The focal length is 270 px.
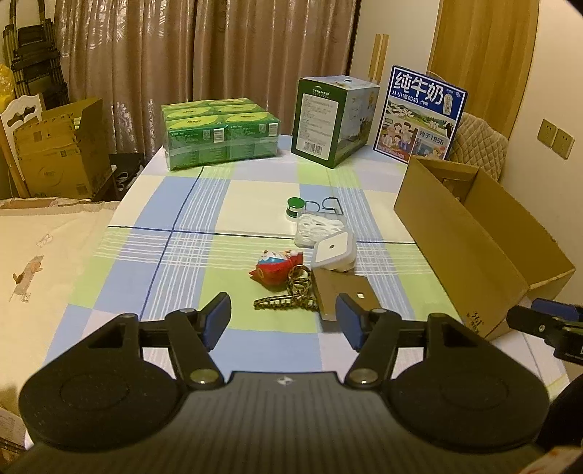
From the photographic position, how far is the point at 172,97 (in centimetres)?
138.9

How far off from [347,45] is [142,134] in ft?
4.461

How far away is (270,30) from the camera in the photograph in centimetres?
116.6

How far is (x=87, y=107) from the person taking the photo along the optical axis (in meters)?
0.793

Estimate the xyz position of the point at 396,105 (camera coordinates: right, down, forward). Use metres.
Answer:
(0.319, -0.360, 0.671)

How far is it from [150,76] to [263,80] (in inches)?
26.41

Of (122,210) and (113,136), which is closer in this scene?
(122,210)

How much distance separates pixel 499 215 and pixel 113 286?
2.340ft

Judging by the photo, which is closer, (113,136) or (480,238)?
(480,238)

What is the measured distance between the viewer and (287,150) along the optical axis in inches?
27.55

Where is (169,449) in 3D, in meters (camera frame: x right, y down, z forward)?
(-0.022, 0.041, 0.035)

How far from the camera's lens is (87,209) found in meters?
0.854

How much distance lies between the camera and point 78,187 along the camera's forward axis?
911mm

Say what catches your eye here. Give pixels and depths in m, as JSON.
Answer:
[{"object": "whole checked tablecloth", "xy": [182, 255], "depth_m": 0.383}, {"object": "white plug adapter", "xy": [333, 251], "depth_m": 0.370}, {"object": "flat brown card", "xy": [333, 284], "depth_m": 0.338}, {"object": "red toy", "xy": [277, 264], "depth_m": 0.336}, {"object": "green-capped bottle", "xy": [294, 206], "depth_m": 0.456}]

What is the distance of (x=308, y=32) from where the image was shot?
3.836 feet

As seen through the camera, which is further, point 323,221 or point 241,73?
point 241,73

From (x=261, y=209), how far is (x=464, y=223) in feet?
1.128

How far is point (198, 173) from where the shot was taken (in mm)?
564
